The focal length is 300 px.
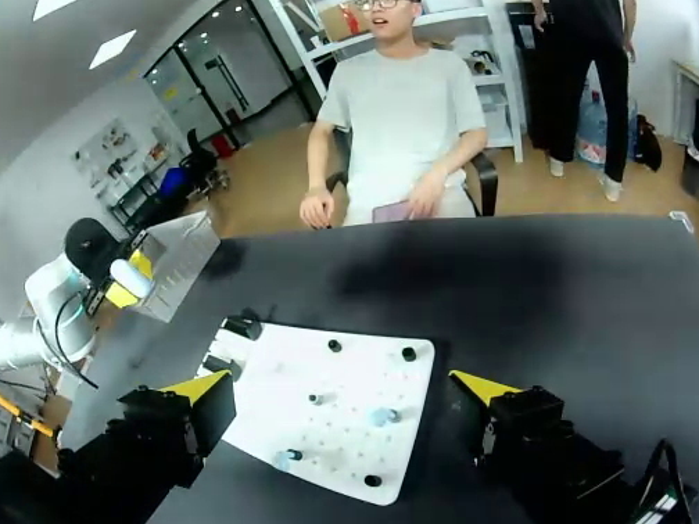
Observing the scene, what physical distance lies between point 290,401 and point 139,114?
5329 millimetres

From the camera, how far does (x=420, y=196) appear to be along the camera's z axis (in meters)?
0.765

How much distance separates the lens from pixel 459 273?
1.033 ft

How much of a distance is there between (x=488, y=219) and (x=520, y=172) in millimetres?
1572

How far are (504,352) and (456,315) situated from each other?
64mm

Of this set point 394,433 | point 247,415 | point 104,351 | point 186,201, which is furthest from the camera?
point 186,201

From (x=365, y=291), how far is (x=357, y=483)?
216mm

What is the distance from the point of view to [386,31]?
0.682m

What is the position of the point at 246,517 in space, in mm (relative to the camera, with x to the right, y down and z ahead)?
(-105, 256, 196)

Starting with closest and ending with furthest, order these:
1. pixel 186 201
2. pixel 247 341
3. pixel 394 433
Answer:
pixel 394 433
pixel 247 341
pixel 186 201

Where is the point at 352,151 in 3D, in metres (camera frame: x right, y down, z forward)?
(0.011, -0.373, 0.944)

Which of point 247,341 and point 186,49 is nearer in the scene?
point 247,341

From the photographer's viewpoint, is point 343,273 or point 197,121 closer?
point 343,273

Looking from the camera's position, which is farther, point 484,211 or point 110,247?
point 484,211

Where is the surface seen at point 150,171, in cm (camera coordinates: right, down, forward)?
(-310.2, -146.0, 367.3)

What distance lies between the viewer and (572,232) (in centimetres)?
28.4

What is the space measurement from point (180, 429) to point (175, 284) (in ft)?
1.714

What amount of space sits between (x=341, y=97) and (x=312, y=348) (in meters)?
0.880

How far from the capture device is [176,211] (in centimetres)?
281.0

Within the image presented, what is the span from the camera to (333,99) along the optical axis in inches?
35.88

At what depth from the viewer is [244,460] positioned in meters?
0.245

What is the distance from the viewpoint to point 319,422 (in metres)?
0.249

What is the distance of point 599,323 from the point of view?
0.203 metres
